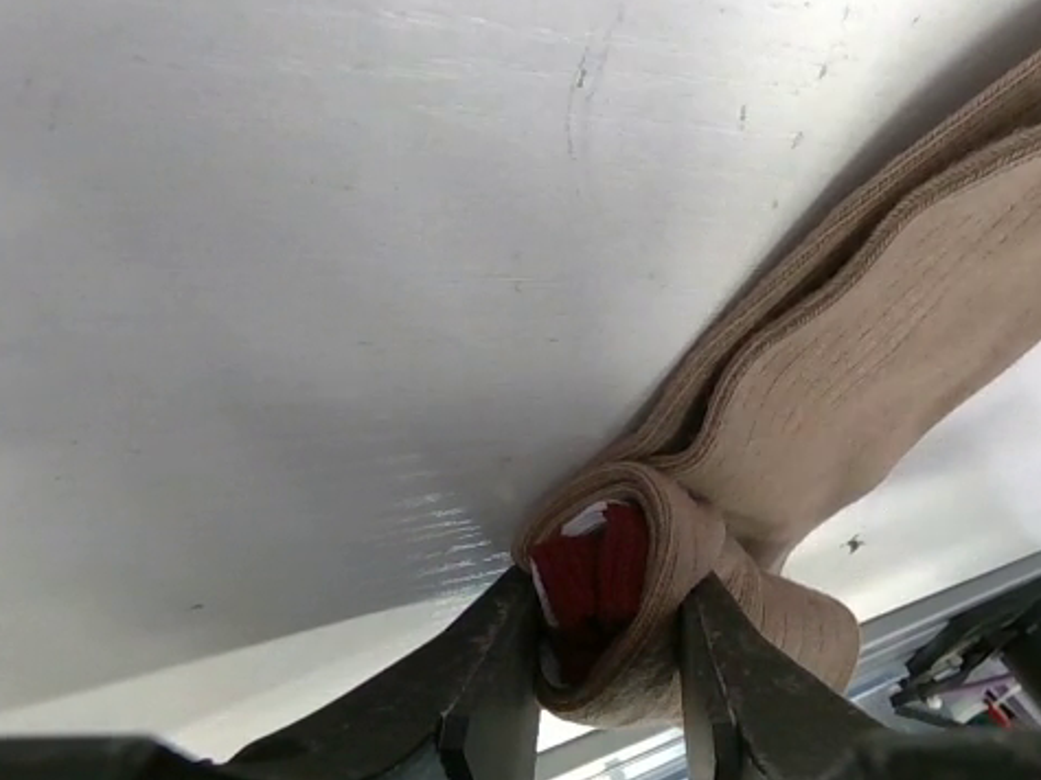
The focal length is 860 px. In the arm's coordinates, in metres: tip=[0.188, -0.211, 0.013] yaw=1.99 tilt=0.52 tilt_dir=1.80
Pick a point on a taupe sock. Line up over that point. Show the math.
Taupe sock: pixel (923, 320)
Where the gripper would land: (585, 538)
Offset right in the picture ≈ 0.057 m
Offset up in the picture ≈ 0.035 m
Picture right, in the arm's axes = (cos(yaw), sin(yaw)) = (cos(1.99), sin(1.99)) = (-0.407, 0.913)
Picture up, in the arm's axes = (-sin(yaw), cos(yaw)) = (-0.913, -0.407)
Move = offset right × picture right + offset up × picture up = 0.057 × (-0.407, 0.913) + 0.035 × (-0.913, -0.407) = (-0.055, 0.038) m
Target = tip + move = (0.188, -0.211) + (-0.055, 0.038) = (0.133, -0.173) m
Length of the move = √((-0.055)² + 0.038²) = 0.067 m
Lined up before moving (within 0.02 m)? 0.067 ≥ 0.02, so no
